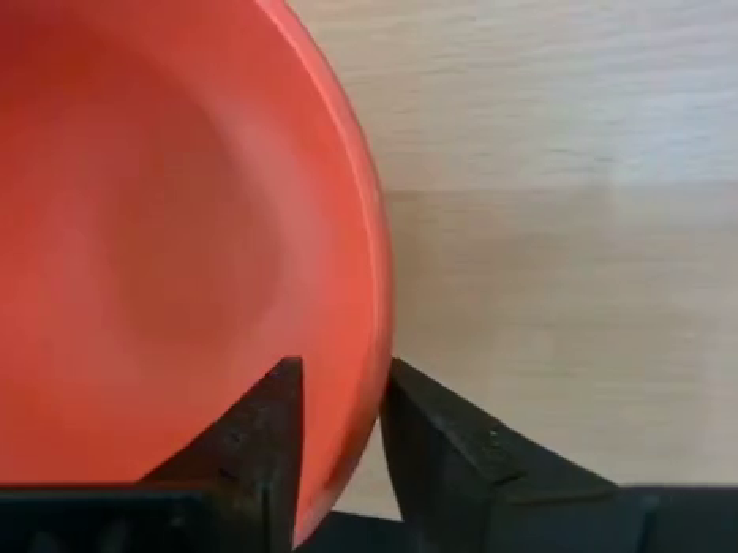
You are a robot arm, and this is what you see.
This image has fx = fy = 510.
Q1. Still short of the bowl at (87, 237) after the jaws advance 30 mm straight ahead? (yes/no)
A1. Yes

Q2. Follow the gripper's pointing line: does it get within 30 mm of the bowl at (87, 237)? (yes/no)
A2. No

